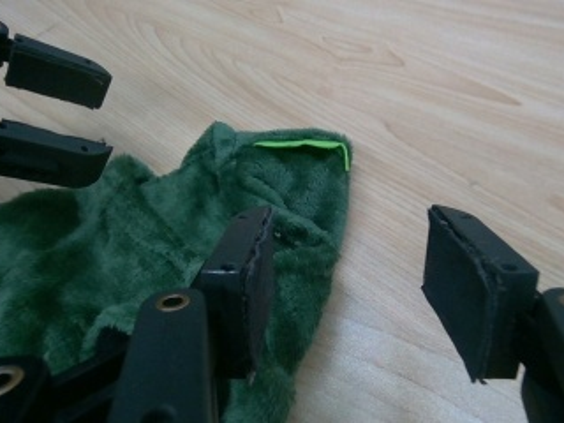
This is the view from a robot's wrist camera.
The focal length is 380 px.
- whats closer to the camera the spot at column 446, row 245 or the spot at column 289, row 163
- In this photo, of the spot at column 446, row 245 and the spot at column 289, row 163, the one closer to the camera is the spot at column 446, row 245.
- Can you tell how far the spot at column 41, row 339 is from the camera? (in inches) No need to be exact.
- The spot at column 41, row 339 appears at a camera distance of 6 in.
- I want to know how far the spot at column 390, row 140 is from the camera. (in inches) No need to be exact.
- The spot at column 390, row 140 sits 8 in from the camera.
- What's the length of the vector from the spot at column 520, row 295 to the spot at column 48, row 32? (in inches) No need to be exact.
- The estimated distance from the spot at column 48, row 32 to the spot at column 520, row 295 is 15 in.
- How far away does the spot at column 48, row 32 sit from the point where this was shot? (in inches) No need to be exact.
- From where the picture was taken, the spot at column 48, row 32 is about 13 in away.
